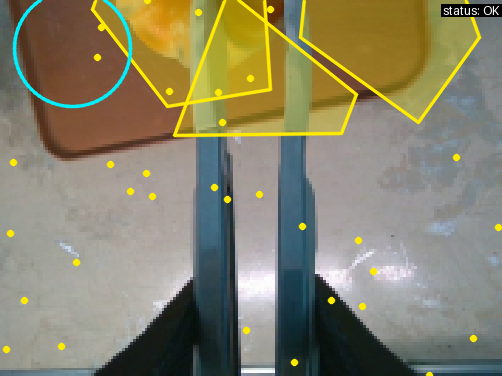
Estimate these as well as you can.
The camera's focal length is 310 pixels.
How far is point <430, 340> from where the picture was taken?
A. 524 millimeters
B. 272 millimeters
B
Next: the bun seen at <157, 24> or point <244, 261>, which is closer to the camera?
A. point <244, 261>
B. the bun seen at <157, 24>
B
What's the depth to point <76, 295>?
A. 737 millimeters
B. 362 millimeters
B
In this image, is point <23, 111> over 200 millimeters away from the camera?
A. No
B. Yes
B
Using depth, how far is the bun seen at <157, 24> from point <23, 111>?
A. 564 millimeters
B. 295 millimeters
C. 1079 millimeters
B
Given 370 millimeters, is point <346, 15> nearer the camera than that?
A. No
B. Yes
B
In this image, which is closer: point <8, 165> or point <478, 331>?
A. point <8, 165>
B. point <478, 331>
B
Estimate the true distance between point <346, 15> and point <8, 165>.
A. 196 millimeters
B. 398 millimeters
B
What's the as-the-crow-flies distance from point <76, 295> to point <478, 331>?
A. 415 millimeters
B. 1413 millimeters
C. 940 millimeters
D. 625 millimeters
A
